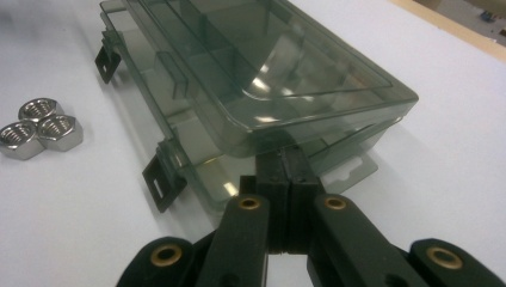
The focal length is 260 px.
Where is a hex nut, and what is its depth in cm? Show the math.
Location: (60, 128)
Endpoints: (60, 115), (60, 151)
Size in pixels = 151 - 115 = 36 px
Real size ≈ 2.3 cm
Depth = focal length × real size / size in pixels = 260 × 2.3 / 36 = 16.6 cm
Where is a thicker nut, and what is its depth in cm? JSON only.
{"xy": [41, 108], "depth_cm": 17.0}
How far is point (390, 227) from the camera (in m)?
0.149
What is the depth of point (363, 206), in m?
0.156
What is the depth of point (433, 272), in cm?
5.1
